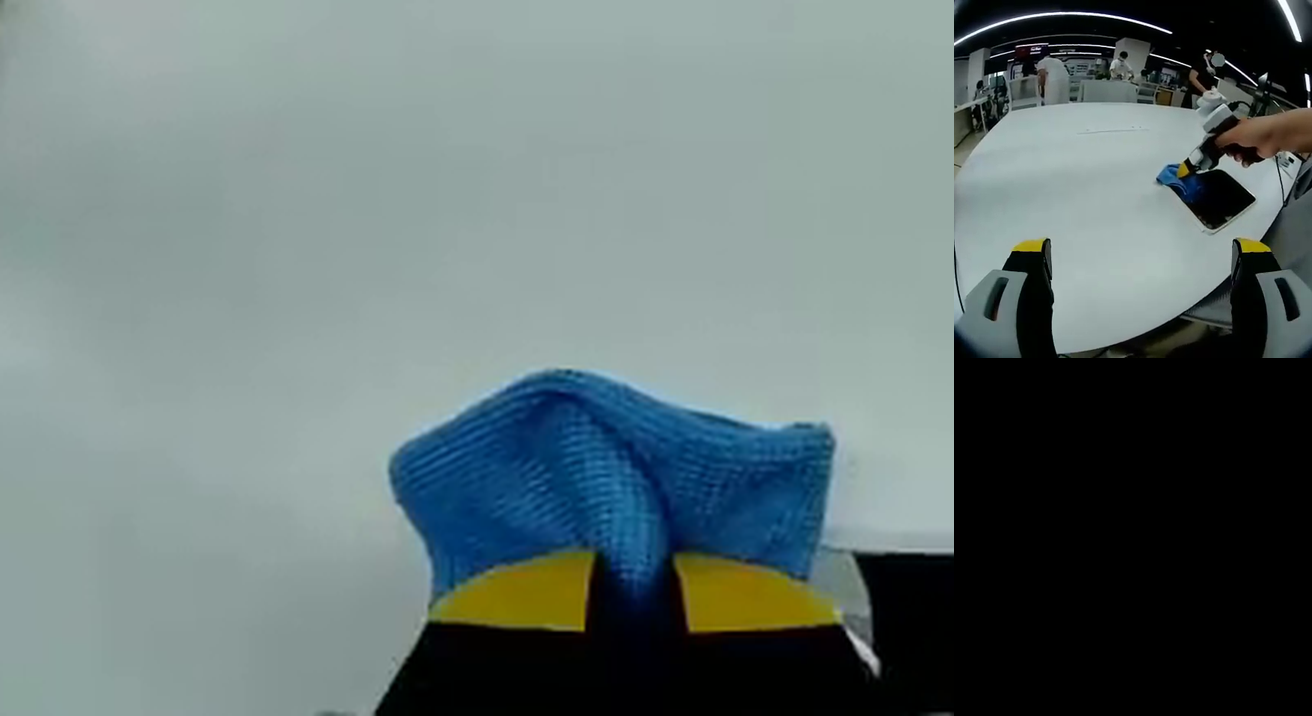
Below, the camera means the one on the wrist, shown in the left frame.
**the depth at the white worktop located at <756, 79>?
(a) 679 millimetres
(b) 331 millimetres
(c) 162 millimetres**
c

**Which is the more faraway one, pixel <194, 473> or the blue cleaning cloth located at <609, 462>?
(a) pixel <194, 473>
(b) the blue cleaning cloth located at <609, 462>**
a

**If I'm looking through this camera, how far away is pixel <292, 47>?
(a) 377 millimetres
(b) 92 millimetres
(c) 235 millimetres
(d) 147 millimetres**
c

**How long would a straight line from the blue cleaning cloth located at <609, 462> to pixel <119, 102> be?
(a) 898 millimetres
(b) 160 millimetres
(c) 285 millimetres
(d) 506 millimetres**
c

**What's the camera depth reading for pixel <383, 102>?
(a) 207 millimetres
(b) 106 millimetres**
a

